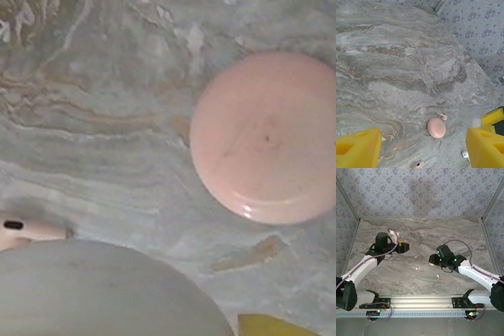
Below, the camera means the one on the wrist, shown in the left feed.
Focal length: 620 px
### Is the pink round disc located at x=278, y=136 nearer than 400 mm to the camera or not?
Yes.

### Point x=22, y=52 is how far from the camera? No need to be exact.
Around 228 mm.

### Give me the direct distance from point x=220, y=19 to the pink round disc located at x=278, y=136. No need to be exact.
Around 48 mm.

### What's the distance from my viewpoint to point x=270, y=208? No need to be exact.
Around 179 mm.

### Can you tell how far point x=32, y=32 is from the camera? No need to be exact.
Around 226 mm.

